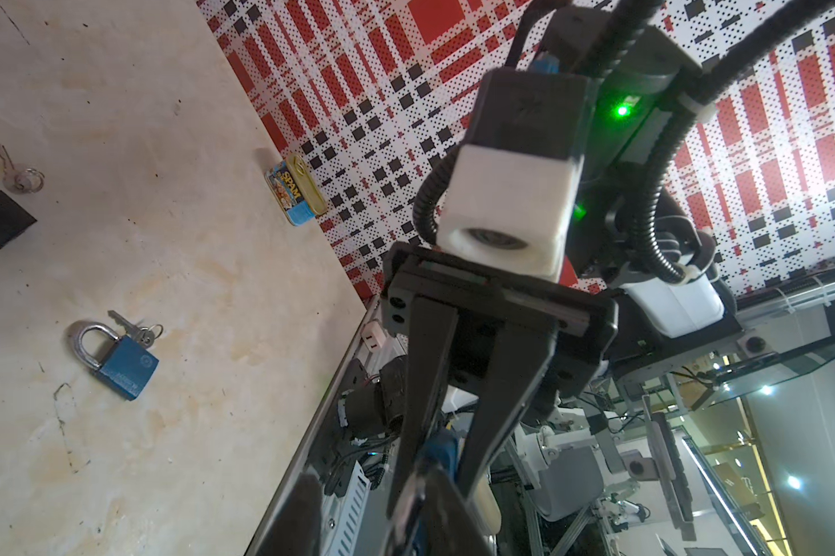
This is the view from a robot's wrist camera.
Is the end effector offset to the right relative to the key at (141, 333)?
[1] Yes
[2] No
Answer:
1
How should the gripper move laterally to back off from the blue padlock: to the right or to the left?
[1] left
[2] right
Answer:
2
